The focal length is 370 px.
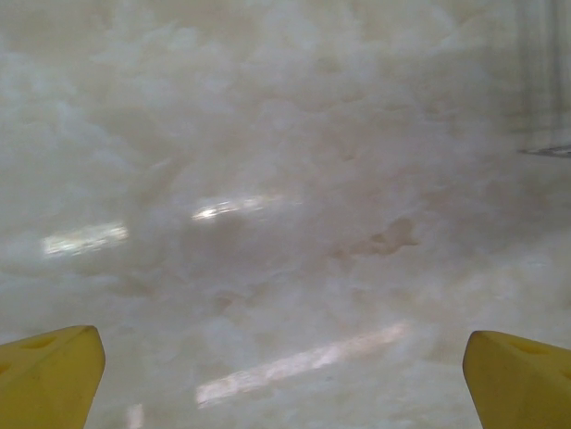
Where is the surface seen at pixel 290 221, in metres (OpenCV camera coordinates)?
(0.003, 0.006, 0.276)

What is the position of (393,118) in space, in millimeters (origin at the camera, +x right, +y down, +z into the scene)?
(87, -78, 294)

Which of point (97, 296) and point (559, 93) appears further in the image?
point (559, 93)

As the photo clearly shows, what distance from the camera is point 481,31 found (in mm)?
311

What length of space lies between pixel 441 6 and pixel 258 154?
198mm

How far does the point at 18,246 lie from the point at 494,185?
0.374 metres

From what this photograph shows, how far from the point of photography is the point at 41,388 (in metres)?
0.072

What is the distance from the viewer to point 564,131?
346 millimetres

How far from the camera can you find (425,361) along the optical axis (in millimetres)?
320

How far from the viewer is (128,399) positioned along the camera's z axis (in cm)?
25.2

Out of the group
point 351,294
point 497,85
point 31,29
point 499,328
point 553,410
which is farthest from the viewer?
point 499,328

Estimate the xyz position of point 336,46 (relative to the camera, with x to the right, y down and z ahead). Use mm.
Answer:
(39, -127, 276)

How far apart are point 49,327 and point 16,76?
0.525 feet

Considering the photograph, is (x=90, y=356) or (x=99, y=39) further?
(x=99, y=39)

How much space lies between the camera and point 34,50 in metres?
0.221

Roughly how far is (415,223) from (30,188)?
0.284 metres

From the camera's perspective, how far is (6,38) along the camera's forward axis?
0.216m

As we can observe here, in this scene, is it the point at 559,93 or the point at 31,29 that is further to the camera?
the point at 559,93

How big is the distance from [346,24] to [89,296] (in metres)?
0.270

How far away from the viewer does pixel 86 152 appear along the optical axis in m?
0.233

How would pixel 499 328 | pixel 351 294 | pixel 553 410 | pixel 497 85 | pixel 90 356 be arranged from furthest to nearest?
pixel 499 328 → pixel 497 85 → pixel 351 294 → pixel 90 356 → pixel 553 410

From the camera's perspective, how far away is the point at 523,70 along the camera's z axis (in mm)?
327

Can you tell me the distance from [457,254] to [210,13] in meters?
0.277
